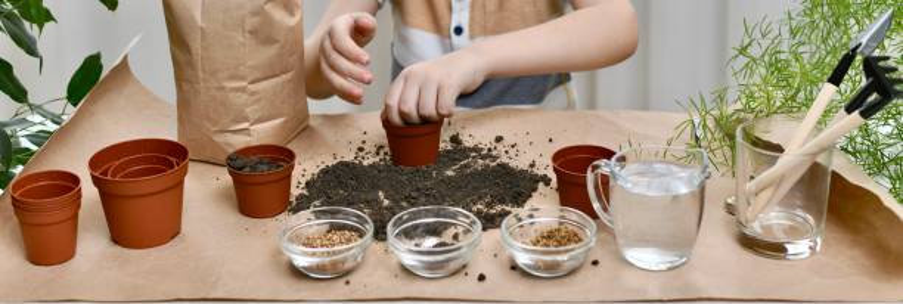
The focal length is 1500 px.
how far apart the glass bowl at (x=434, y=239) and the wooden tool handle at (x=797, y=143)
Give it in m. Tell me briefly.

Estimated: 0.32 m.

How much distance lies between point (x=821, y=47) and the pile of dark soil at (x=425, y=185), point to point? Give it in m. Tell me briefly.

Roughly 0.39 m in a straight line.

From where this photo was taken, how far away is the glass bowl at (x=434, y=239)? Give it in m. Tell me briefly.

About 1.29 m from the camera.

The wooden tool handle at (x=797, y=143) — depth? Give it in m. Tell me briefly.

1.24 m.

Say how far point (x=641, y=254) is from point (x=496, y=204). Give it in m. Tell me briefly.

Roughly 0.18 m.

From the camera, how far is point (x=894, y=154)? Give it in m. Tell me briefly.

I'd estimate 1.35 m.

